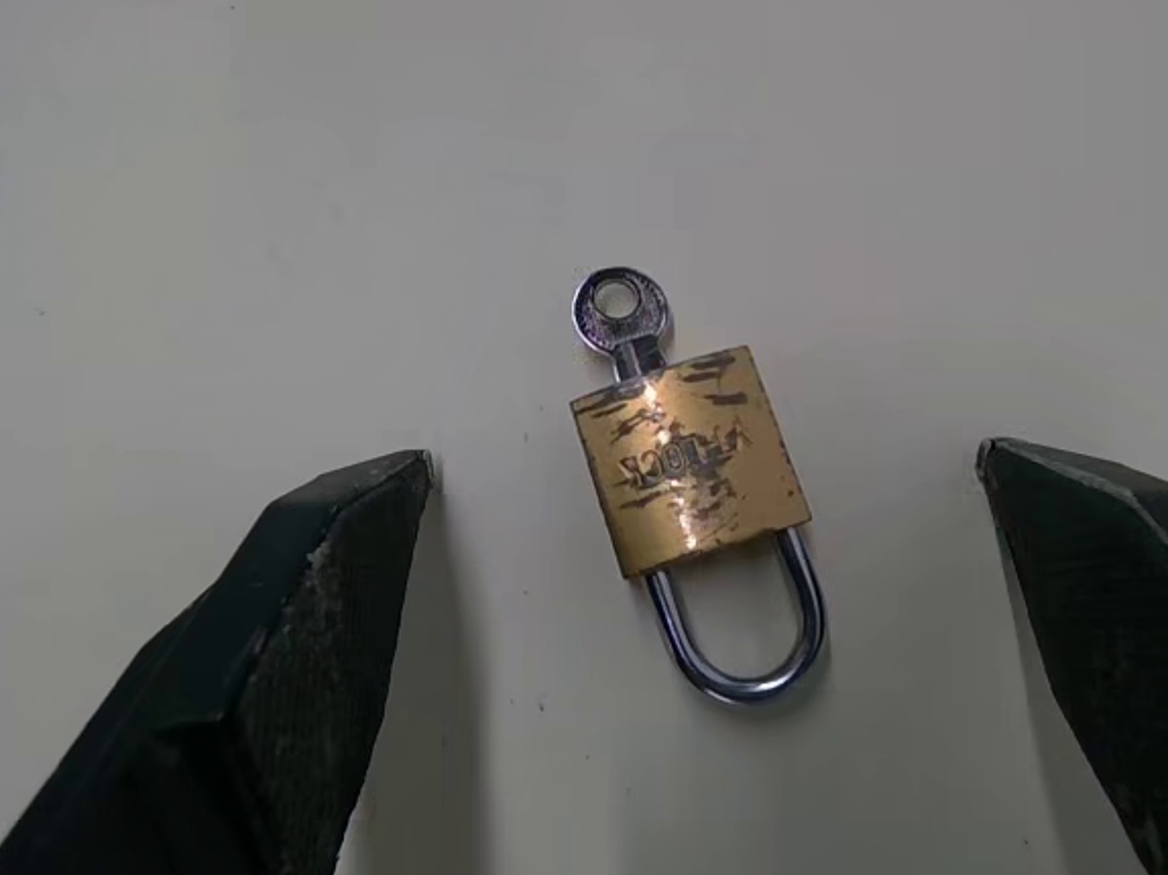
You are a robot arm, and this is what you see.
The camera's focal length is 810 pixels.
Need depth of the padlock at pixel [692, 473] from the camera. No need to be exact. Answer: 9 cm
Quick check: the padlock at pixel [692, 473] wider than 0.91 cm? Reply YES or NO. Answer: YES
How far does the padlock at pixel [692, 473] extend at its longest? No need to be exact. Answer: 6 cm
